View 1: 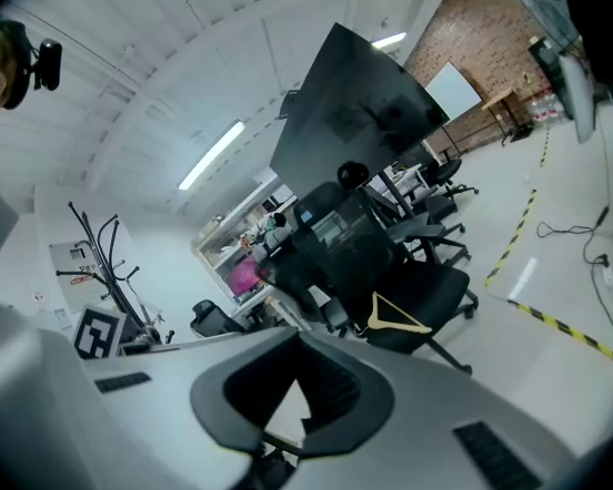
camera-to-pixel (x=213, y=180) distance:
2802 millimeters
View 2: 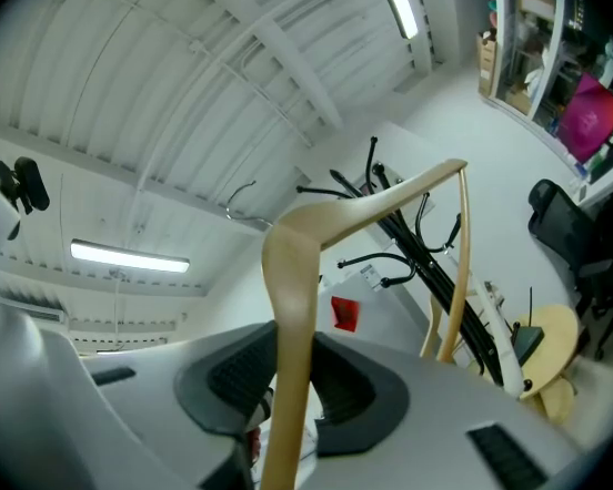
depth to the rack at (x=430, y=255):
340 millimeters
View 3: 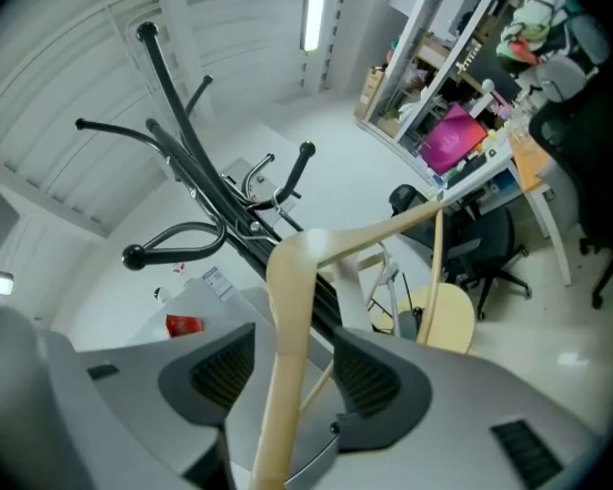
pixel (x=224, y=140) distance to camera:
1160 millimeters
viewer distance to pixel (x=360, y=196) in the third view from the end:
965 millimeters
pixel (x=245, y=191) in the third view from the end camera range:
3396 millimeters
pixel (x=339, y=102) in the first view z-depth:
737 millimeters
